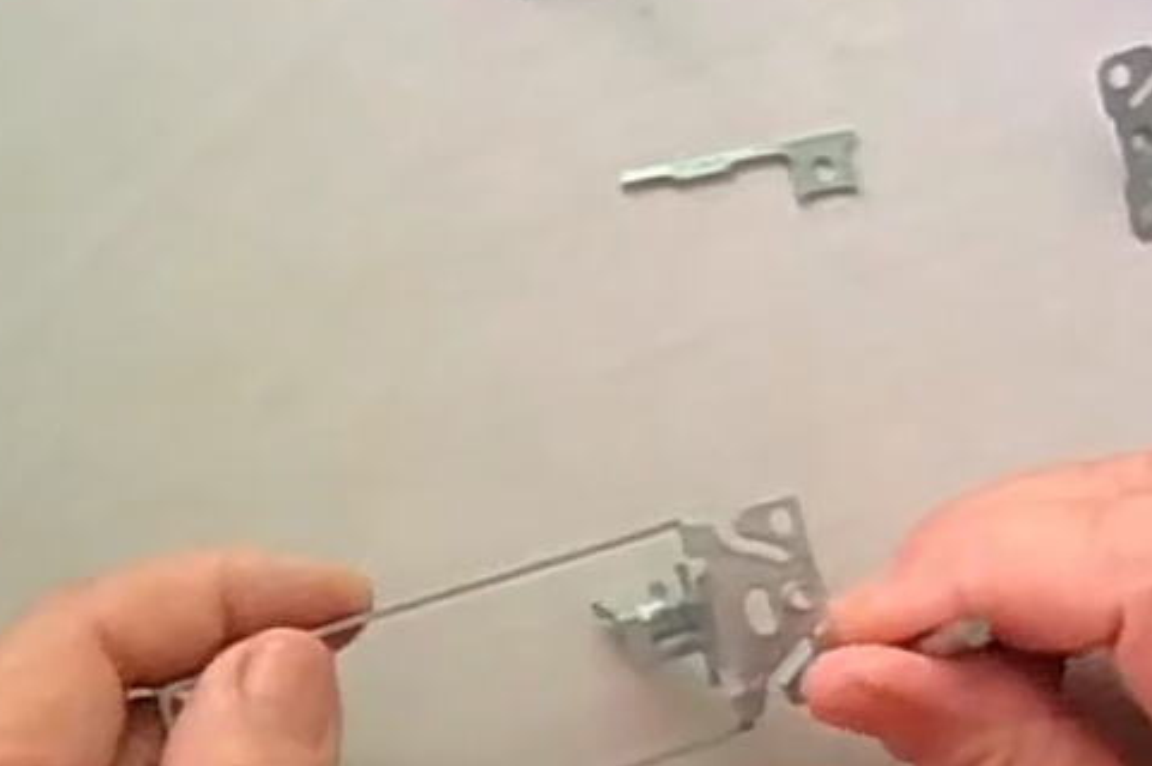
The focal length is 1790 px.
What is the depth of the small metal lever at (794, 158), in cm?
32.1
